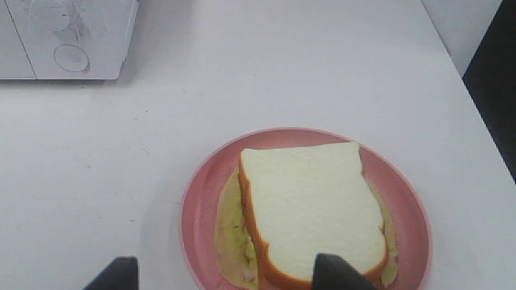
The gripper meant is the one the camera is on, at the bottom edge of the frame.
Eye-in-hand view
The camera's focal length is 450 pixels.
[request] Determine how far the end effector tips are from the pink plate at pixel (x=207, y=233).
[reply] 27.7 centimeters.
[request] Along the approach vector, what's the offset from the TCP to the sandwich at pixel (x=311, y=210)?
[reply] 22.2 centimeters.
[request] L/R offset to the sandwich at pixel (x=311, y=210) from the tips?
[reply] Right by 7.3 centimeters.
